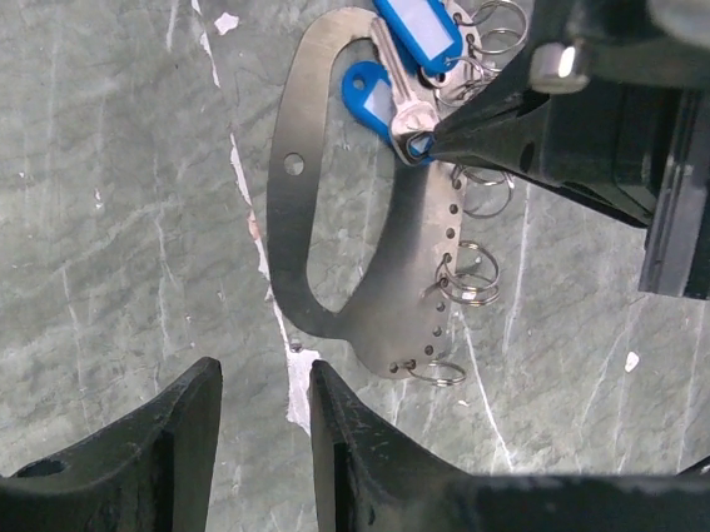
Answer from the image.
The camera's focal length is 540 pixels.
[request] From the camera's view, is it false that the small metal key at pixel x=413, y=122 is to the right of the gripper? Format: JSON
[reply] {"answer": "no"}
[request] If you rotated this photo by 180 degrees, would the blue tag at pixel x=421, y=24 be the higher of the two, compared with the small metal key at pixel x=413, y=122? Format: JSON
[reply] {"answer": "no"}
